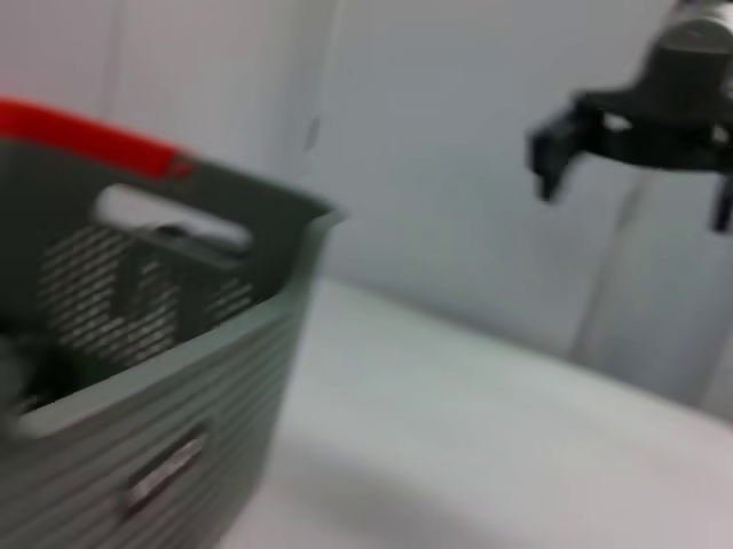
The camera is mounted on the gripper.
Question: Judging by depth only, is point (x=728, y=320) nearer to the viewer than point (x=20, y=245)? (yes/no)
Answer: no

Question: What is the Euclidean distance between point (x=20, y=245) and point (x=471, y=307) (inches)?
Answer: 23.0

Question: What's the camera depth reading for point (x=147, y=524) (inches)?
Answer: 11.3

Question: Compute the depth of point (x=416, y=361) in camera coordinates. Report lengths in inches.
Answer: 30.3

